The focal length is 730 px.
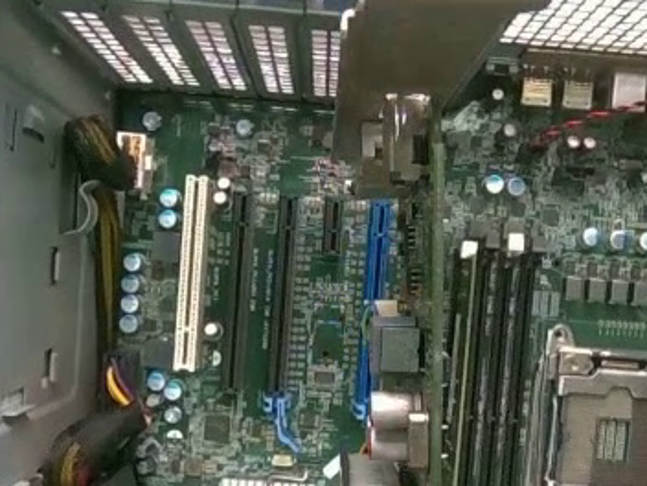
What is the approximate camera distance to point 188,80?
0.317m

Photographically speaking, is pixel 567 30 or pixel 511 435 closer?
pixel 567 30

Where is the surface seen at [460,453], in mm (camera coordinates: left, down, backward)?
(-62, 95, -316)

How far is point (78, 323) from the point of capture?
0.986ft

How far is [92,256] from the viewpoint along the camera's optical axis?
0.315m

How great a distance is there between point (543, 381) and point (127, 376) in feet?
0.600

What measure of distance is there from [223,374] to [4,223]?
12.5cm

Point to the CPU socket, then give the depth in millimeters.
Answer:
[612, 433], 323 millimeters

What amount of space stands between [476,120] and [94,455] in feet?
0.710

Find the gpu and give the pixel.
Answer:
(423,422)

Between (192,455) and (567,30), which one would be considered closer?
(567,30)

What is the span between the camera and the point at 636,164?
1.092ft

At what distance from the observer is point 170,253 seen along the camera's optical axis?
0.327m

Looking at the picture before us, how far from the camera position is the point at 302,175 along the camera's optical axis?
1.094 feet

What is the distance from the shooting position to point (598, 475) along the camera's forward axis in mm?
322

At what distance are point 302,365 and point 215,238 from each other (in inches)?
2.73

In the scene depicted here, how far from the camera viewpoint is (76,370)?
11.77 inches

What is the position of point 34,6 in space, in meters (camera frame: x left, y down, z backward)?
(0.092, -0.074, -0.239)

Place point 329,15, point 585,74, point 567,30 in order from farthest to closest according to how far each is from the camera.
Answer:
point 585,74 → point 567,30 → point 329,15
